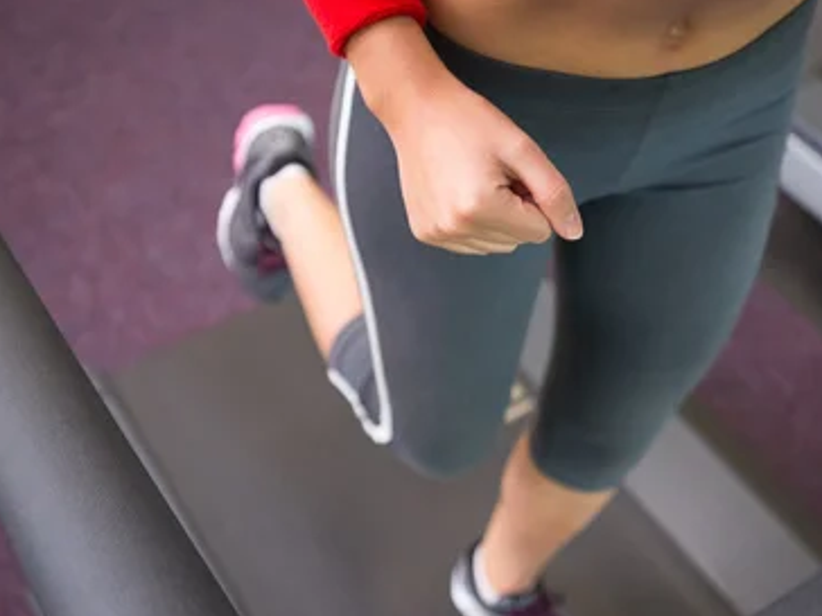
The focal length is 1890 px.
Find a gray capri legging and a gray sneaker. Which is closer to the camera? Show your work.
Gray capri legging: pixel (610, 280), depth ≈ 166.1 cm
Gray sneaker: pixel (242, 197), depth ≈ 212.7 cm
Compare the depths: 166.1 < 212.7
Closer to the camera: gray capri legging
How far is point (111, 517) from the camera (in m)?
1.228
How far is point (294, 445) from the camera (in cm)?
236.1
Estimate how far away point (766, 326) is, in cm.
270.5
